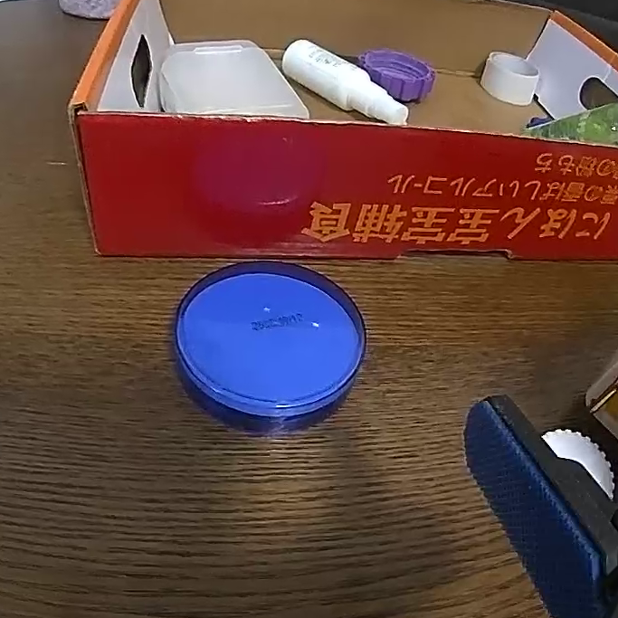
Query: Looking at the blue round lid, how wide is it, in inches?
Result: 2.6 inches
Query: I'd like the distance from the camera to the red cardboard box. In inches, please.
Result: 8.1 inches
